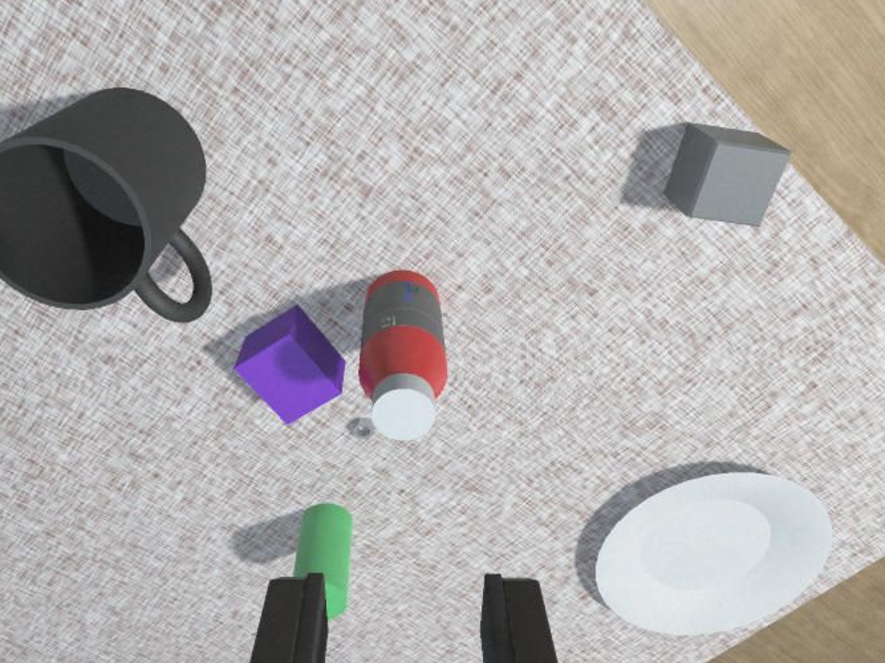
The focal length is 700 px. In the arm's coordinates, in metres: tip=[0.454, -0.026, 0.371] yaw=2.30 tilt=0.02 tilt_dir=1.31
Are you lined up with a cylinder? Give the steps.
Cylinder: at (327, 552)
Going straight down, the gripper lands at: (399, 111)
Gap right in the image ≈ -0.048 m
Gap up in the image ≈ -0.277 m
Image right, in the arm's axes = (cos(yaw), sin(yaw)) = (cos(2.30), sin(2.30)) = (-0.666, 0.746)
Image up, in the arm's axes = (-sin(yaw), cos(yaw)) = (-0.746, -0.666)
Move = gap right × image right + gap up × image up = -0.048 × (-0.666, 0.746) + (-0.277) × (-0.746, -0.666) = (0.239, 0.149) m
Target = tip + move = (0.454, -0.026) + (0.239, 0.149) = (0.693, 0.123) m
Distance to move = √(0.239² + 0.149²) = 0.282 m
Lined up (within 0.02 m)? 0.282 ≥ 0.02, so no
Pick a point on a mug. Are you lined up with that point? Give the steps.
Mug: at (82, 212)
Going straight down, the gripper lands at: (399, 111)
Gap right in the image ≈ -0.170 m
Gap up in the image ≈ -0.051 m
Image right, in the arm's axes = (cos(yaw), sin(yaw)) = (cos(2.30), sin(2.30)) = (-0.666, 0.746)
Image up, in the arm's axes = (-sin(yaw), cos(yaw)) = (-0.746, -0.666)
Move = gap right × image right + gap up × image up = -0.170 × (-0.666, 0.746) + (-0.051) × (-0.746, -0.666) = (0.151, -0.093) m
Target = tip + move = (0.454, -0.026) + (0.151, -0.093) = (0.605, -0.119) m
Distance to move = √(0.151² + (-0.093)²) = 0.177 m
Lined up (within 0.02 m)? 0.177 ≥ 0.02, so no
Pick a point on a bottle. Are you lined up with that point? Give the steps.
Bottle: at (402, 353)
Going straight down, the gripper lands at: (399, 111)
Gap right in the image ≈ 0.001 m
Gap up in the image ≈ -0.095 m
Image right, in the arm's axes = (cos(yaw), sin(yaw)) = (cos(2.30), sin(2.30)) = (-0.666, 0.746)
Image up, in the arm's axes = (-sin(yaw), cos(yaw)) = (-0.746, -0.666)
Move = gap right × image right + gap up × image up = 0.001 × (-0.666, 0.746) + (-0.095) × (-0.746, -0.666) = (0.070, 0.064) m
Target = tip + move = (0.454, -0.026) + (0.070, 0.064) = (0.524, 0.038) m
Distance to move = √(0.070² + 0.064²) = 0.095 m
Lined up (within 0.02 m)? 0.095 ≥ 0.02, so no
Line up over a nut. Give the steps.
Nut: at (362, 432)
Going straight down, the gripper lands at: (399, 111)
Gap right in the image ≈ -0.025 m
Gap up in the image ≈ -0.210 m
Image right, in the arm's axes = (cos(yaw), sin(yaw)) = (cos(2.30), sin(2.30)) = (-0.666, 0.746)
Image up, in the arm's axes = (-sin(yaw), cos(yaw)) = (-0.746, -0.666)
Move = gap right × image right + gap up × image up = -0.025 × (-0.666, 0.746) + (-0.210) × (-0.746, -0.666) = (0.173, 0.121) m
Target = tip + move = (0.454, -0.026) + (0.173, 0.121) = (0.627, 0.095) m
Distance to move = √(0.173² + 0.121²) = 0.211 m
Lined up before the move (within 0.02 m)? 0.211 ≥ 0.02, so no
